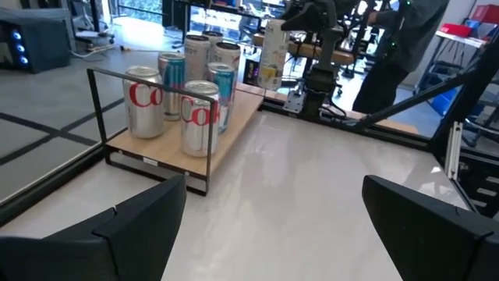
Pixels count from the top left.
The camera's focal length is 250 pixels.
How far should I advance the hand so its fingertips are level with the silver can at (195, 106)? About 0.291 metres.
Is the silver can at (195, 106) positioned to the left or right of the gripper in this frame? I'd say left.
